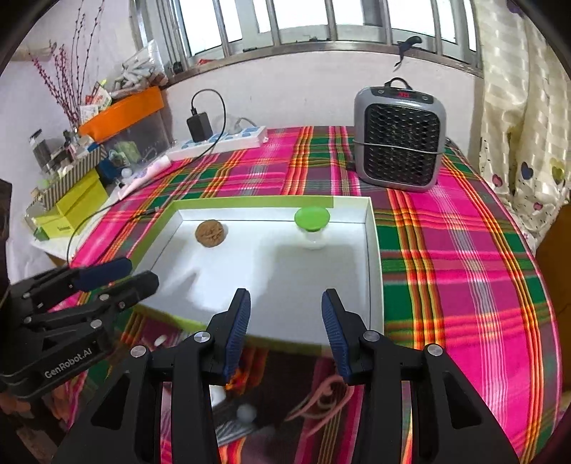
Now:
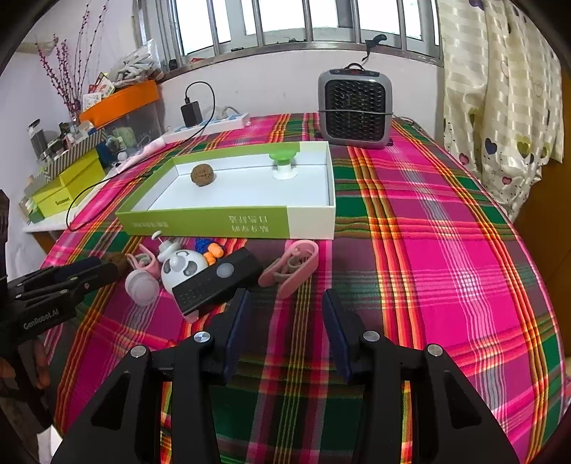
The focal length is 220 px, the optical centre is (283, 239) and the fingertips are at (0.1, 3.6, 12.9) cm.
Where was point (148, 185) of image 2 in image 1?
[149, 239]
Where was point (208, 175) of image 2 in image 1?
[217, 235]
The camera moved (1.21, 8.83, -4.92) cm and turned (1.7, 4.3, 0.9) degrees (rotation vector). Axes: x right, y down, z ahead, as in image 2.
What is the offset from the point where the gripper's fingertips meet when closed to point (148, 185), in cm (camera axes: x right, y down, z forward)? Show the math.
Same point in image 1: (149, 239)
Lens distortion: too large to triangulate
Depth ≈ 25.2 cm
Right of the camera ≈ -18.4 cm
Down from the camera ≈ -7.3 cm
From the fingertips = (right, down, depth) - fingertips = (-18.4, -7.3, 25.2) - (0.1, 3.6, 12.9) = (-18.5, -10.9, 12.3) cm
Between the fingers? no
